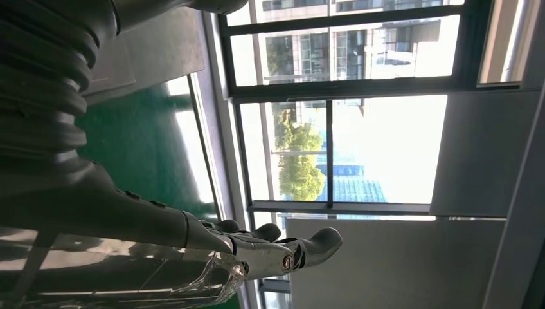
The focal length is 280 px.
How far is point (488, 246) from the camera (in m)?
1.591
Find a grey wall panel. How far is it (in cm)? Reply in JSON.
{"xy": [475, 147], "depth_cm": 150.5}
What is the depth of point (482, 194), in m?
1.551
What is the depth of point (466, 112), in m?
1.482
